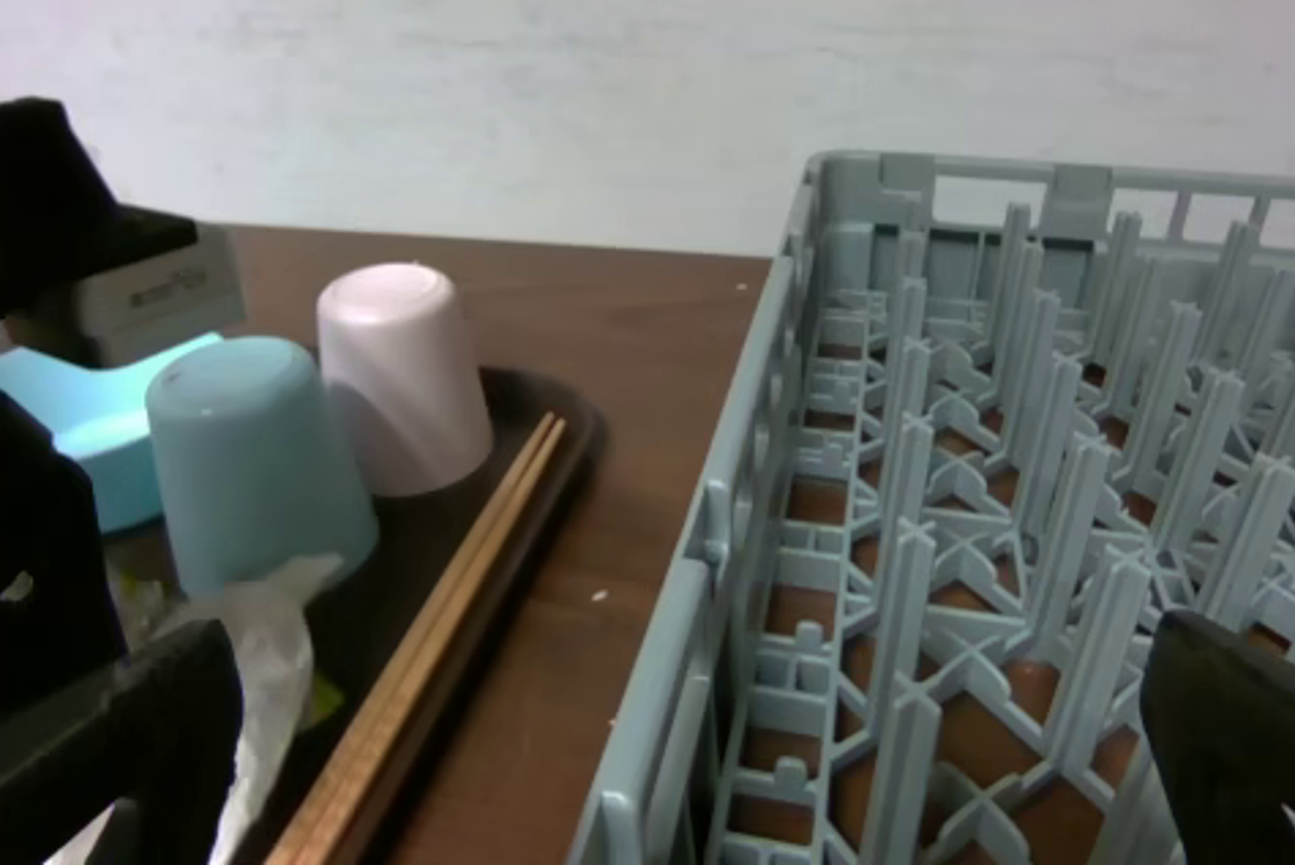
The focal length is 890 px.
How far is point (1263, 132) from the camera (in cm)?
52.7
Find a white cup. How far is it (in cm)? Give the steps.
Position in the image: (396, 345)
Edges: (373, 266), (429, 488)
Apparent size = √((429 − 373)² + (488 − 266)²) = 229 px
Actual size ≈ 9.9 cm
Depth = focal length × actual size ÷ apparent size = 890 × 9.9 ÷ 229 = 38.5 cm
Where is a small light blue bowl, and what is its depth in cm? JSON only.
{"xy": [88, 402], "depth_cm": 42.1}
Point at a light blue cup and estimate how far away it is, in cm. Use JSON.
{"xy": [257, 470], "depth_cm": 30.4}
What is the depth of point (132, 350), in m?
0.20
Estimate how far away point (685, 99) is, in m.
0.58
